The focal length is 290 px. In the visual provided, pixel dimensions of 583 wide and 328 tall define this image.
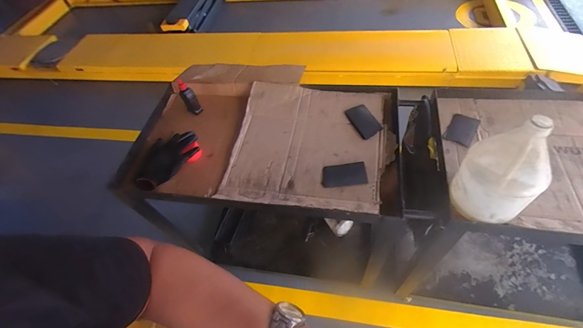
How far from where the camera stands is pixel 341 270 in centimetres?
135.3

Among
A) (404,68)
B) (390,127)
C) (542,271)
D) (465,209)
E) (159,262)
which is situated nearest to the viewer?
(159,262)

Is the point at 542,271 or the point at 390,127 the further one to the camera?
the point at 542,271

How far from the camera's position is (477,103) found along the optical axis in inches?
34.75

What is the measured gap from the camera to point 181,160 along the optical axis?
0.85 m

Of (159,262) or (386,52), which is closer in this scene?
(159,262)

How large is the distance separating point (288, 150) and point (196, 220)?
88.1 cm

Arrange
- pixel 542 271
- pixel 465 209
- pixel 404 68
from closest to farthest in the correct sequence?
pixel 465 209 < pixel 542 271 < pixel 404 68

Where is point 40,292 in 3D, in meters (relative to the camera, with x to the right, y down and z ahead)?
(-0.178, 0.091, 0.204)

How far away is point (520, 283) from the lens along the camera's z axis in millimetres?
1214

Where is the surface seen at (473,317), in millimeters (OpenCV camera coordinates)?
(771, 649, 1218)

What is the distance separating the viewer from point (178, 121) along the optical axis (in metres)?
1.02

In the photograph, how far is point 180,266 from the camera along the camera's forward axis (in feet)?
1.23

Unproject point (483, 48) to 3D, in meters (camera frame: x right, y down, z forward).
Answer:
(1.231, -0.743, 1.846)

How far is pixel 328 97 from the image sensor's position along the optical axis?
0.94 m

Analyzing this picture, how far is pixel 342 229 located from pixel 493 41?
1.60m

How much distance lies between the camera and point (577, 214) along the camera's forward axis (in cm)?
64.8

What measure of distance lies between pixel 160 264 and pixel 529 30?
271.0 centimetres

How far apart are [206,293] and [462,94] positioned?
3.025ft

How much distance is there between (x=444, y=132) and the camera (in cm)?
82.5

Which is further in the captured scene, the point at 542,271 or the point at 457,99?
the point at 542,271

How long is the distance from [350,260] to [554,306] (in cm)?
80.4

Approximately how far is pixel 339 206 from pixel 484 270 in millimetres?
969
